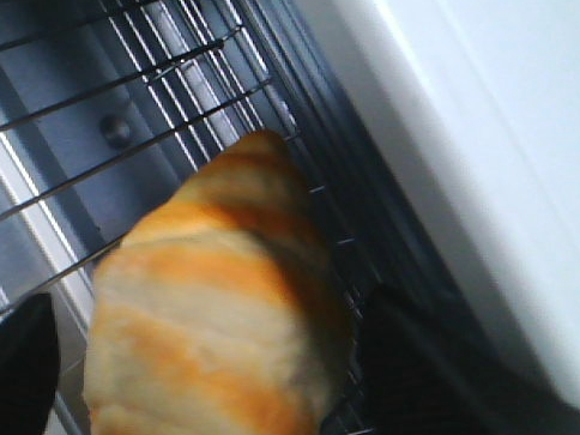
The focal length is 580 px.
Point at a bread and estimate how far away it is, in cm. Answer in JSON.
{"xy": [219, 337], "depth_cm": 14.0}
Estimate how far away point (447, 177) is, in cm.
9.9
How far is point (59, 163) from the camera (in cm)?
22.5
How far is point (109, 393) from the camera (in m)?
0.142
